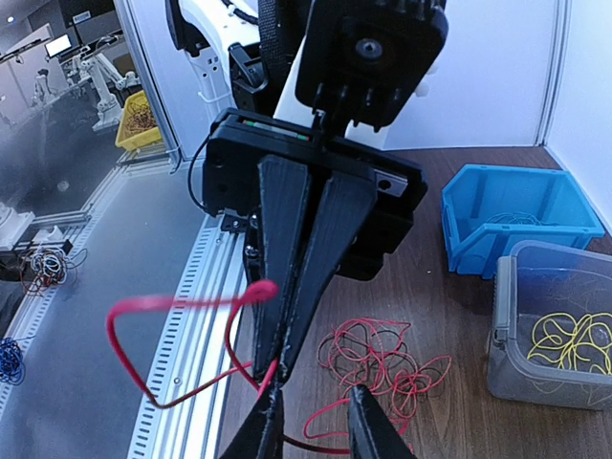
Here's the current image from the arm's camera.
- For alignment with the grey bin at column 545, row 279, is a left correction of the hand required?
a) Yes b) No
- b
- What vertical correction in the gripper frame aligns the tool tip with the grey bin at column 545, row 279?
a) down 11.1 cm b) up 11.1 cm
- a
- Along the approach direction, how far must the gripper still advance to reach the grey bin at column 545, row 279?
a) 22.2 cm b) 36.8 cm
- a
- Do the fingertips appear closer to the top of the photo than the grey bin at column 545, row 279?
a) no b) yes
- a
